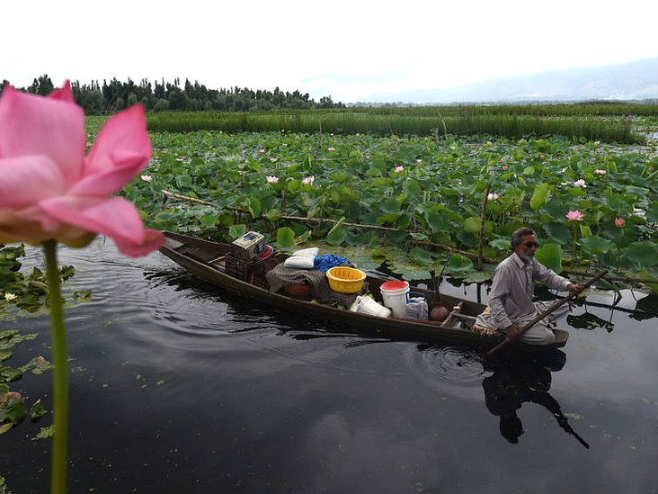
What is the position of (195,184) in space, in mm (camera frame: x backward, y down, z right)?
(-11561, -1360, -2929)

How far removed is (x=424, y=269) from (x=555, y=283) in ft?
8.29

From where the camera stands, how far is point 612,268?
22.8 ft

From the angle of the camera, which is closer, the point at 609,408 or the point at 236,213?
the point at 609,408

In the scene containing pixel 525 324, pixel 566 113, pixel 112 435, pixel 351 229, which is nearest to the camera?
pixel 112 435

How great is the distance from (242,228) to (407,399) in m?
4.18

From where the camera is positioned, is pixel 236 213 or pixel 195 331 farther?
pixel 236 213

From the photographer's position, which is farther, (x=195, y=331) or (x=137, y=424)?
(x=195, y=331)

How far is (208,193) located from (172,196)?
1.29 m

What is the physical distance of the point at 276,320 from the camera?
6.08m

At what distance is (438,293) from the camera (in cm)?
559

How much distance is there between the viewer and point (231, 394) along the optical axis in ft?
15.5

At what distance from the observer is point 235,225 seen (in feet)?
27.0

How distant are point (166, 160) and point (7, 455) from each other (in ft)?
34.4

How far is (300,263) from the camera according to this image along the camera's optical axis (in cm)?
614

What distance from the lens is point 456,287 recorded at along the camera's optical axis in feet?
23.5

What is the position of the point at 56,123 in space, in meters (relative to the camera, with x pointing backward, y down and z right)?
(-0.59, -0.14, -0.31)

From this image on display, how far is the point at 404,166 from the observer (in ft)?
38.3

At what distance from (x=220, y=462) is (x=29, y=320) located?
3.33 meters

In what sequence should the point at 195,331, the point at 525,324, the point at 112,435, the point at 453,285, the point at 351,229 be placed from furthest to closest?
the point at 351,229 > the point at 453,285 > the point at 195,331 > the point at 525,324 > the point at 112,435

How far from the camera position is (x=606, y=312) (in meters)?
6.32

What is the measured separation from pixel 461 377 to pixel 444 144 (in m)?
12.1

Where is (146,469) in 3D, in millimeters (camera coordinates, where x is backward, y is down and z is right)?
(-3756, 1588, -1309)
